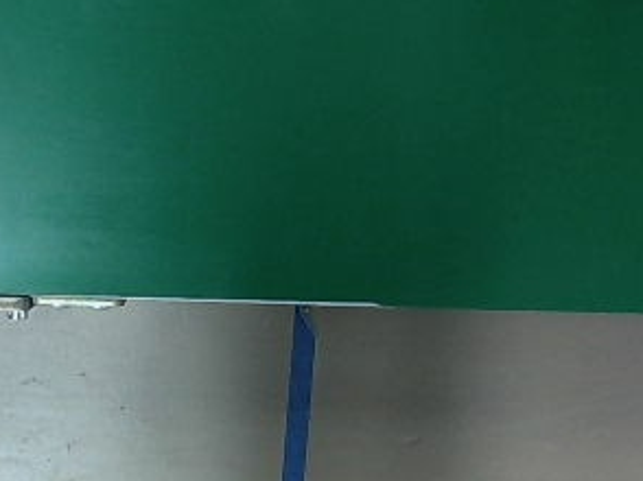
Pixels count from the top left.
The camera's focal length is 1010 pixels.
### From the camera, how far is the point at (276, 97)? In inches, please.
approx. 14.5 inches

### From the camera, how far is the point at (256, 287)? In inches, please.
approx. 14.6 inches

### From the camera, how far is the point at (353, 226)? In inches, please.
approx. 14.7 inches

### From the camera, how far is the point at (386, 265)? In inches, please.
approx. 14.8 inches

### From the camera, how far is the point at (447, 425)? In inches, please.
approx. 17.9 inches

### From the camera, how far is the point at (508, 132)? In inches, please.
approx. 15.0 inches

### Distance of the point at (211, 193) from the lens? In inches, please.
approx. 14.5 inches

